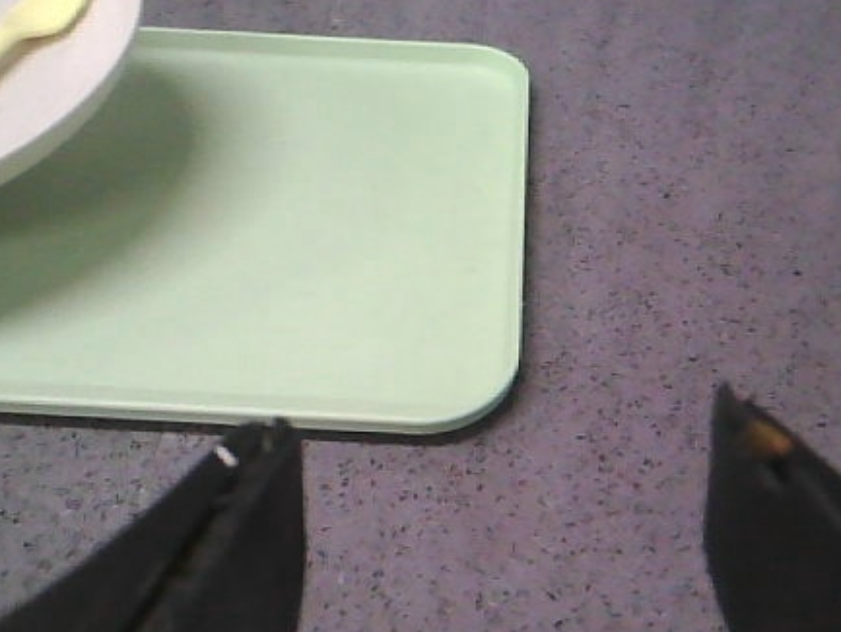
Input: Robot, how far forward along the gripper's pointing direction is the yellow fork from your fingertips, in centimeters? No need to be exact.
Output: Around 33 centimeters.
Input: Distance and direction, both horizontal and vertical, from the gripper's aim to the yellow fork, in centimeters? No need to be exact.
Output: Left 19 centimeters, up 1 centimeter.
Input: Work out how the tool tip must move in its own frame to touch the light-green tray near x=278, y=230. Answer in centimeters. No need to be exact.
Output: Shift 9 centimeters left, 8 centimeters down and 28 centimeters forward.
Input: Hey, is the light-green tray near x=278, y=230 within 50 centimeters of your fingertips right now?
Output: Yes.
